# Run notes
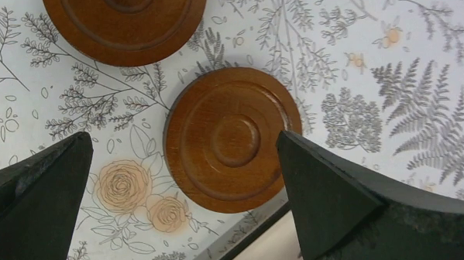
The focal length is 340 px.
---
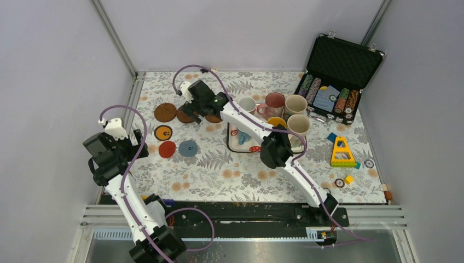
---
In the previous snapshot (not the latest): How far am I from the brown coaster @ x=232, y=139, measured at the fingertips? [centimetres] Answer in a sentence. I'd put it at 11.0 centimeters.
